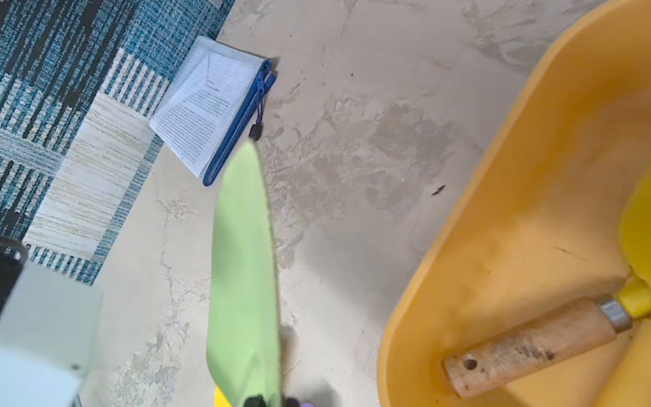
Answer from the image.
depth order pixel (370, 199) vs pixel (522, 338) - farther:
pixel (370, 199)
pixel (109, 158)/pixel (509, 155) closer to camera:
pixel (509, 155)
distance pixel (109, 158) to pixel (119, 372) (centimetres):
32.0
